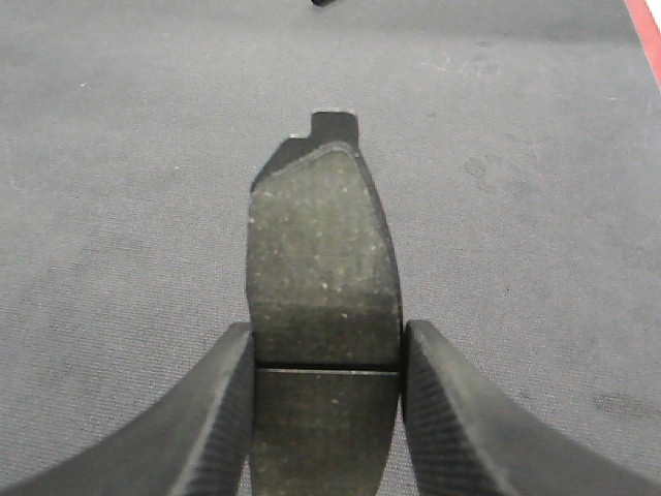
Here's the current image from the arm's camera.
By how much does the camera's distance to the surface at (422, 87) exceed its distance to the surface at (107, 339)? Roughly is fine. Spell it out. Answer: seven inches
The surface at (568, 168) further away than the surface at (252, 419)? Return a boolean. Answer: true
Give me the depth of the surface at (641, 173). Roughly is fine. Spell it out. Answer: eighteen inches
